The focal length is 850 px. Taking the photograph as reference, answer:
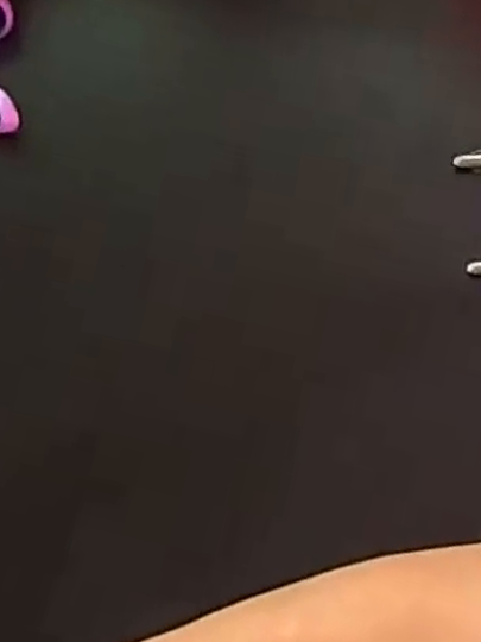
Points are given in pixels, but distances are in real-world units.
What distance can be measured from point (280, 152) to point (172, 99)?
0.094m

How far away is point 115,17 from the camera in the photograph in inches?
21.52

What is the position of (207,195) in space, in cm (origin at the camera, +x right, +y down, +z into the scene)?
(-2.5, -9.7, 64.6)

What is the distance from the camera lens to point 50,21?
0.523m

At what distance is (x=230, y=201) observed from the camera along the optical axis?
65.1 centimetres

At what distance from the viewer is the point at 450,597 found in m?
0.286

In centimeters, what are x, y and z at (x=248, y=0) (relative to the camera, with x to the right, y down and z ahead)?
(0.6, -22.5, 57.4)

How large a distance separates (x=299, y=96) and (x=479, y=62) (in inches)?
8.05

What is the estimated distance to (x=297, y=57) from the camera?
0.606 m

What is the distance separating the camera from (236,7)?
575 millimetres

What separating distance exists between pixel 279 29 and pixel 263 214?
0.143 meters

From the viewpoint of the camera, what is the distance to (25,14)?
19.96 inches

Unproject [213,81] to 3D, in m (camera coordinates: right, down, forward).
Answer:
(-0.020, -0.176, 0.606)

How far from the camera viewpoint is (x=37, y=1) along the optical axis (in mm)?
508

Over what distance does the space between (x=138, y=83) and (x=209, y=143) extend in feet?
0.246

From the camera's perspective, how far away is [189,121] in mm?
619
